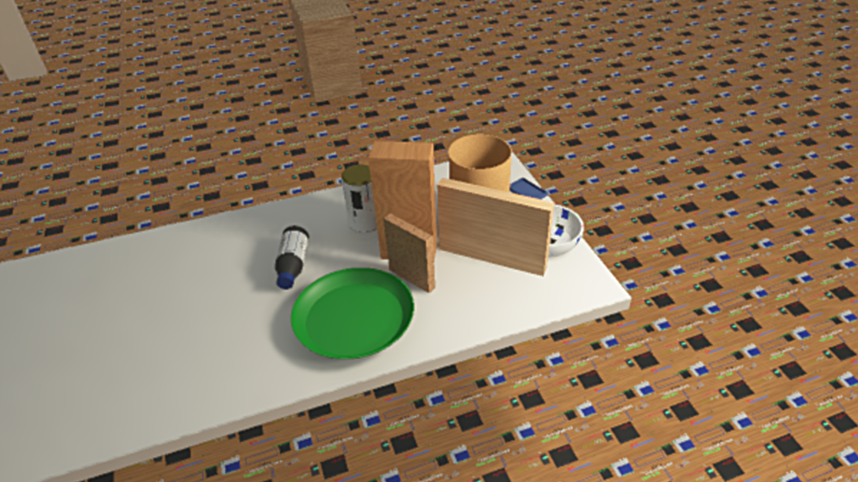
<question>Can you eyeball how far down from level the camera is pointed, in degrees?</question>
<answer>41</answer>
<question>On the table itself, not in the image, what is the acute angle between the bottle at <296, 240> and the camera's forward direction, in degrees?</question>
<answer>2</answer>
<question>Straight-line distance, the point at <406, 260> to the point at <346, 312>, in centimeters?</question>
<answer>13.6</answer>
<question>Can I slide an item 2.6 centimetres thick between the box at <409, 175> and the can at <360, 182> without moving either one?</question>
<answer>Yes.</answer>
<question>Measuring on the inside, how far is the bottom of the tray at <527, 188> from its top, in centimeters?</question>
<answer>0.8</answer>
